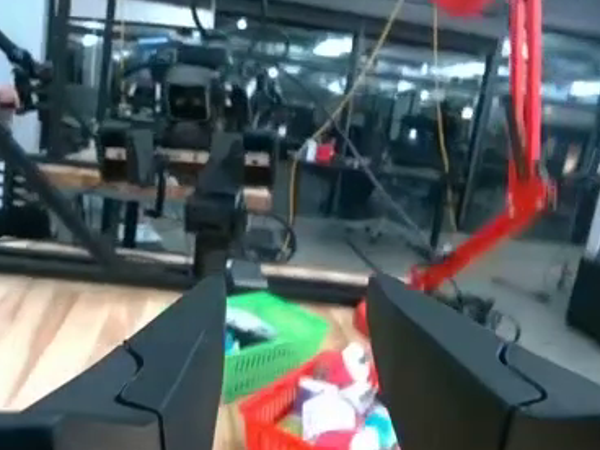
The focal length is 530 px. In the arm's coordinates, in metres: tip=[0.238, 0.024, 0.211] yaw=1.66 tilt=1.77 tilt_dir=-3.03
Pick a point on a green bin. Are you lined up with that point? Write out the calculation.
Green bin: pixel (258, 364)
Where the gripper would land if lowered straight down: below the picture
Gap right in the picture ≈ 0.009 m
Gap up in the picture ≈ 0.381 m
Picture right, in the arm's axes = (cos(yaw), sin(yaw)) = (cos(1.66), sin(1.66)) = (-0.089, 0.996)
Picture up, in the arm's axes = (-sin(yaw), cos(yaw)) = (-0.996, -0.089)
Move = gap right · picture right + gap up · picture up = 0.009 · (-0.089, 0.996) + 0.381 · (-0.996, -0.089) = (-0.380, -0.025) m
New position = tip + move = (0.238, 0.024) + (-0.380, -0.025) = (-0.142, -0.001) m
Length of the move = √((-0.380)² + (-0.025)²) = 0.381 m
Lined up (within 0.02 m)? 0.381 ≥ 0.02, so no
